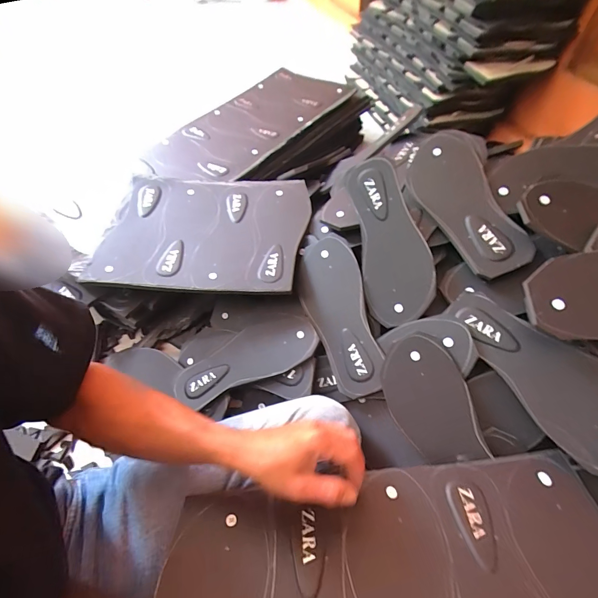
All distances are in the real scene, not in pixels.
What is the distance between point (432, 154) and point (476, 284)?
0.22m

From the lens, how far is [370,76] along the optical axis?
1.05 meters

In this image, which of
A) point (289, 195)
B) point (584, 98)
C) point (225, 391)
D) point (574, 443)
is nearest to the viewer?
point (574, 443)

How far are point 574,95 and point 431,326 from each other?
0.77m

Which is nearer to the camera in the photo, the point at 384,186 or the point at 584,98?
the point at 384,186

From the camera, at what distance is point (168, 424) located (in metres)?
0.34

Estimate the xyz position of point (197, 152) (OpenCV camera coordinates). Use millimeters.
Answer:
(-236, -339, 760)

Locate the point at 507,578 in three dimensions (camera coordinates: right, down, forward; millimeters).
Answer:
(194, 260, 303)

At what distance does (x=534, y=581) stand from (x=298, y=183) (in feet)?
2.03

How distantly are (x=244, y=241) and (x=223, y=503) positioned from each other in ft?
1.23

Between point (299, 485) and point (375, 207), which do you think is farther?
point (375, 207)

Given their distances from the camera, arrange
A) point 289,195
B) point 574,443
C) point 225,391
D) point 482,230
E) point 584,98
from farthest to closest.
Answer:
point 584,98 → point 289,195 → point 225,391 → point 482,230 → point 574,443

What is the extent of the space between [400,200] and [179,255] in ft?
1.20

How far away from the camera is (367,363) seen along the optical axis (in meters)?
0.47

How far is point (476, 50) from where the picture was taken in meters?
0.71

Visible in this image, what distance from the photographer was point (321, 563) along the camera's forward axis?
1.030 feet

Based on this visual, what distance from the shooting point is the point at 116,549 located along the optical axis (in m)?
0.34

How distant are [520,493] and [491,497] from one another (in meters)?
0.03

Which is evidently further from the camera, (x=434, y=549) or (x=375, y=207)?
(x=375, y=207)

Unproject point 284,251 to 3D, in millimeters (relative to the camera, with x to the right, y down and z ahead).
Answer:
(-24, -77, 537)

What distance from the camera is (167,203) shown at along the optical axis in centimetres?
62.0

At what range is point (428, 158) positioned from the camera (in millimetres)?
522

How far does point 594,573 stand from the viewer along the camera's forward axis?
30.5 cm
